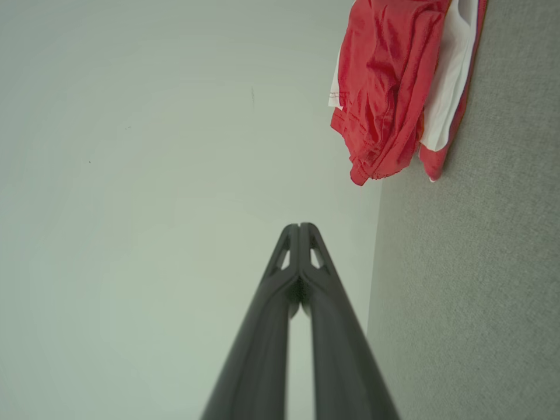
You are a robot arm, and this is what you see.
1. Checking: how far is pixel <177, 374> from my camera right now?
80.3 centimetres
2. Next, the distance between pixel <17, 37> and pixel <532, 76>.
67.5 centimetres
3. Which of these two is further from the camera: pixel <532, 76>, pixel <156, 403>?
pixel <156, 403>
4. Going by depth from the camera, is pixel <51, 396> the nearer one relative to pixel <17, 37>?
nope
